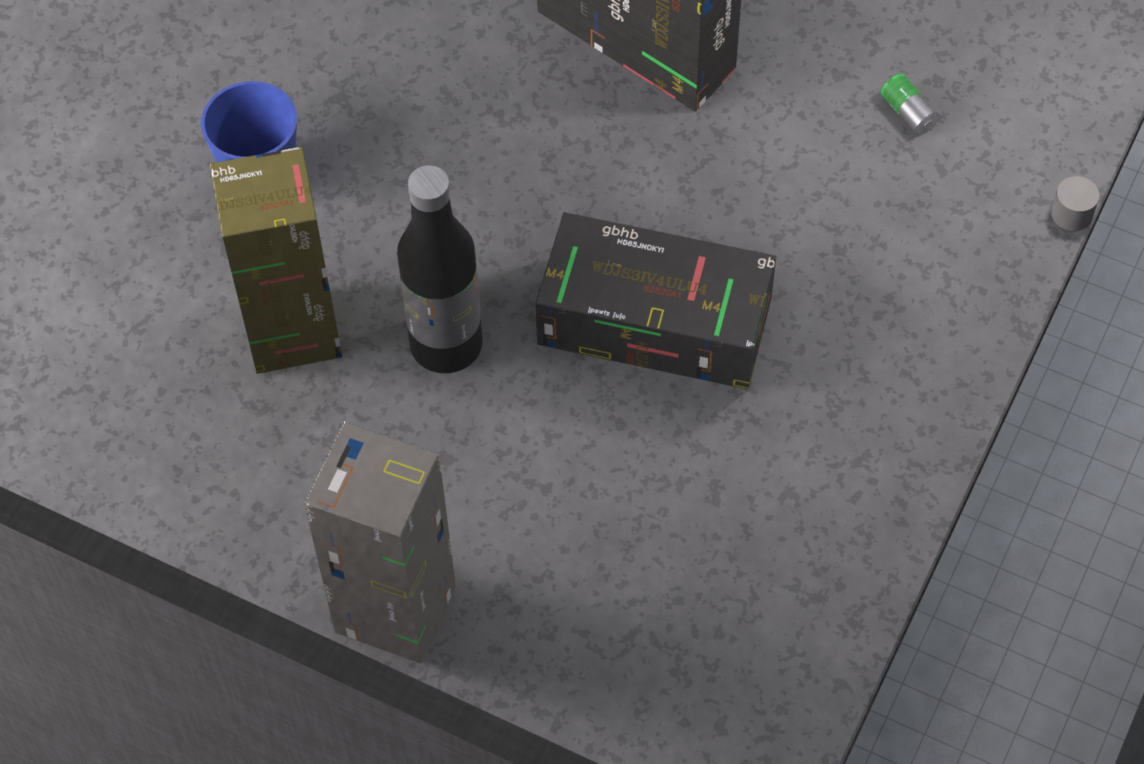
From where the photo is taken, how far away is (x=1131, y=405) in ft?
9.73

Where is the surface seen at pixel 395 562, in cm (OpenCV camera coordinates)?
(-12.4, 12.6, 171.9)

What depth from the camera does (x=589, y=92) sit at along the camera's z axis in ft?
7.00

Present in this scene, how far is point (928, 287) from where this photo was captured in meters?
2.03

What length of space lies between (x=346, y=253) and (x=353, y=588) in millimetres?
369

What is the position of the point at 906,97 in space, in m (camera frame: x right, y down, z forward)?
(0.285, -0.243, 2.095)

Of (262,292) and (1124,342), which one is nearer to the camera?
(262,292)

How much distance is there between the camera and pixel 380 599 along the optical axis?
179.0 centimetres

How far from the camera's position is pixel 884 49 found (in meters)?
2.15

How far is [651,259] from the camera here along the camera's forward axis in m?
1.97

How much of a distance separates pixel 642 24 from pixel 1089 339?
112.7 centimetres

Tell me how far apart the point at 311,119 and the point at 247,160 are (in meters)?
0.28

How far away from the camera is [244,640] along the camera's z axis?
1.37 meters

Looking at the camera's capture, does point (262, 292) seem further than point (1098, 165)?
No

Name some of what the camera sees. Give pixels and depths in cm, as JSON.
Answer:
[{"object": "box", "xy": [382, 540], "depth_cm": 169.5}]

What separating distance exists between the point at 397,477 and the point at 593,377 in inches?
13.00

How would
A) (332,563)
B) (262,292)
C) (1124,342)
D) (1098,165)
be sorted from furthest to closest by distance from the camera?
(1124,342) → (1098,165) → (262,292) → (332,563)

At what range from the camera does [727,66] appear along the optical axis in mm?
2122
